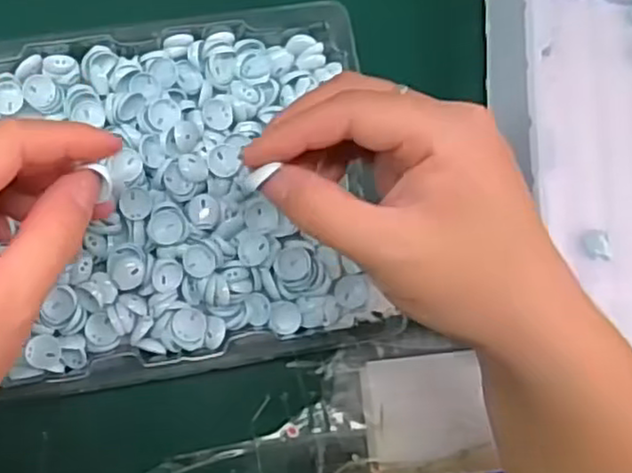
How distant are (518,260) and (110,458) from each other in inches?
8.14

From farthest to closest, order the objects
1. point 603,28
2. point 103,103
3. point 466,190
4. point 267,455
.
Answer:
point 603,28 → point 267,455 → point 103,103 → point 466,190

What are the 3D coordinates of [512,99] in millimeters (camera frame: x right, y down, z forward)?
(97, -72, 381)

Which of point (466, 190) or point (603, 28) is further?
point (603, 28)

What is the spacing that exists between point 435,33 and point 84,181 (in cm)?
26.4

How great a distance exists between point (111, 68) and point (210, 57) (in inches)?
1.98

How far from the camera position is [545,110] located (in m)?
0.380

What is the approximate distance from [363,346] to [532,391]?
10.8cm

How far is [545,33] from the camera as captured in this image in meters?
0.377

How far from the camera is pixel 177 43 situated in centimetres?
32.7

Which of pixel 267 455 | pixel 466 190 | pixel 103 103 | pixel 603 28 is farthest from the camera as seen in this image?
pixel 603 28

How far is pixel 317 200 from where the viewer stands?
249mm

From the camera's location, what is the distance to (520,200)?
0.836 ft

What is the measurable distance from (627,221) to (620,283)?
34 millimetres

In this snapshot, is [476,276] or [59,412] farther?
[59,412]

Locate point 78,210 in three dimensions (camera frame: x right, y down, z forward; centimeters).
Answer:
(-8.1, -0.9, 22.0)

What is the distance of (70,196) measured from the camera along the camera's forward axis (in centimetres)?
21.7

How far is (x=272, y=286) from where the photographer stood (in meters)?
0.329

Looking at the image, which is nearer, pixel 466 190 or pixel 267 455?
pixel 466 190

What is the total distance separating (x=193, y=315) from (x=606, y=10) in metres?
0.293

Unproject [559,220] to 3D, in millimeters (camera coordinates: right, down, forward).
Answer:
(118, -9, 381)

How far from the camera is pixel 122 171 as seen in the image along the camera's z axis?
0.996ft

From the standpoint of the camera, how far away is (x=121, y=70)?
0.304 meters
